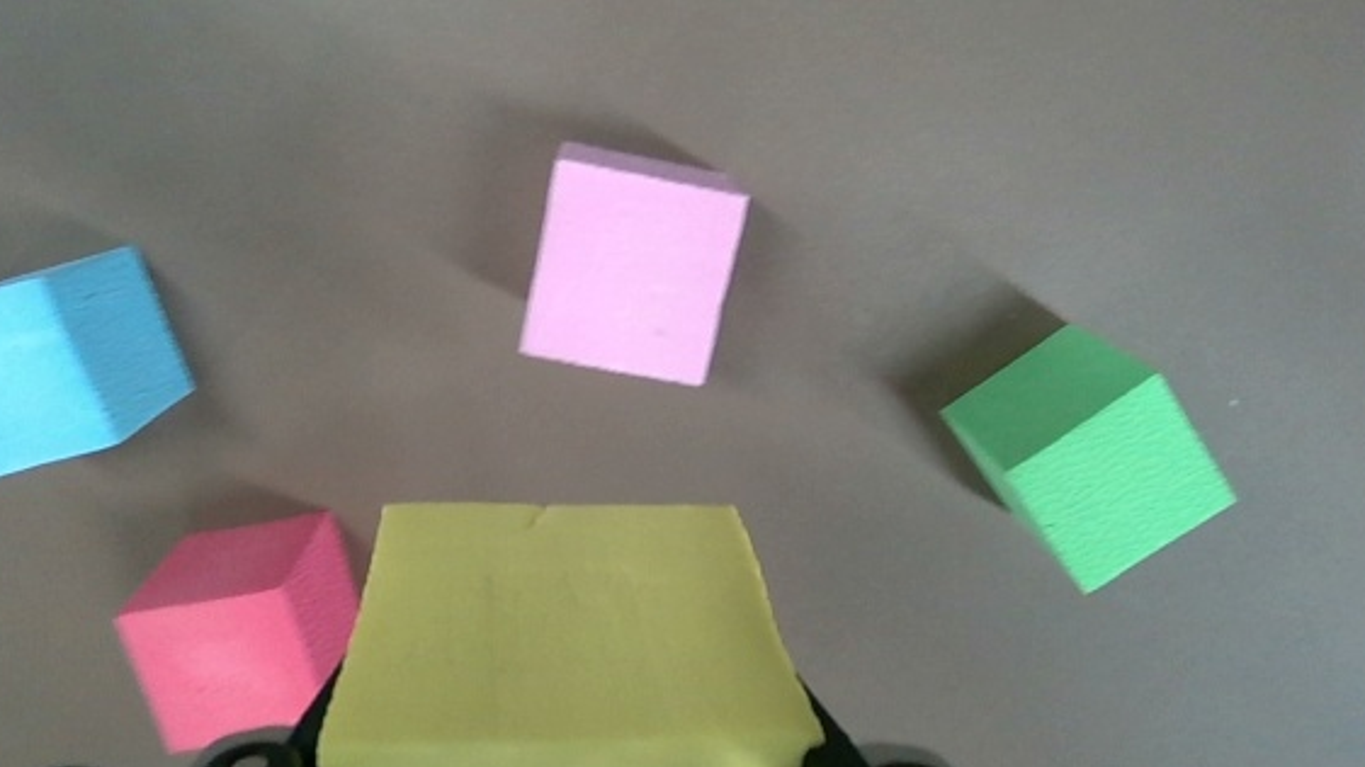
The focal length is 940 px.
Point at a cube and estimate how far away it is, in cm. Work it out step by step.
Pixel: (642, 231)
Edges: (540, 247), (728, 284)
Apparent span = sqrt((728 - 540)^2 + (284 - 247)^2) = 192 px
True span: about 6.0 cm
Distance from the camera = focal length * true span / apparent span = 940 * 6.0 / 192 = 29.4 cm
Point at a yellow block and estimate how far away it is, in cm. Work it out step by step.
Pixel: (567, 734)
Edges: (329, 717), (812, 717)
Apparent span = 812 - 329 = 483 px
True span: about 6.2 cm
Distance from the camera = focal length * true span / apparent span = 940 * 6.2 / 483 = 12.1 cm
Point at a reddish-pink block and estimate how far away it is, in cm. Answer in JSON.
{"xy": [239, 627], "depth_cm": 33.2}
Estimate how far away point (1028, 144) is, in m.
0.345
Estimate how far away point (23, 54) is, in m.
0.327
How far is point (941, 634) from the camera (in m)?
0.408
